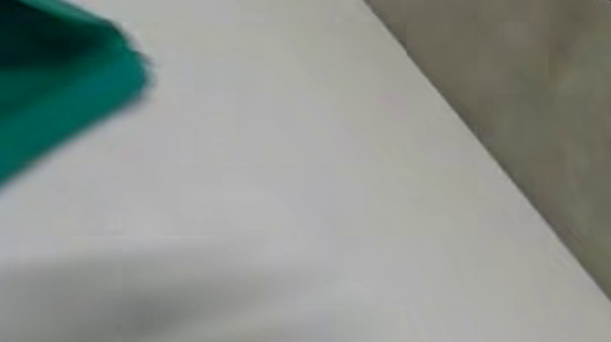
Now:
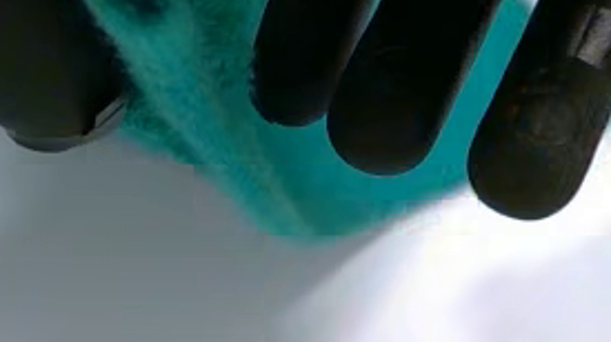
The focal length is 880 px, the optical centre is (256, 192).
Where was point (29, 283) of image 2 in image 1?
out of view
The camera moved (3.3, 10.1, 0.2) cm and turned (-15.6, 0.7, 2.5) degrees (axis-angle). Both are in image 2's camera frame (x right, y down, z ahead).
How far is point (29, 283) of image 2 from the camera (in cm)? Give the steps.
Same point in image 1: out of view, so can't triangulate
Estimated depth: about 18.5 cm
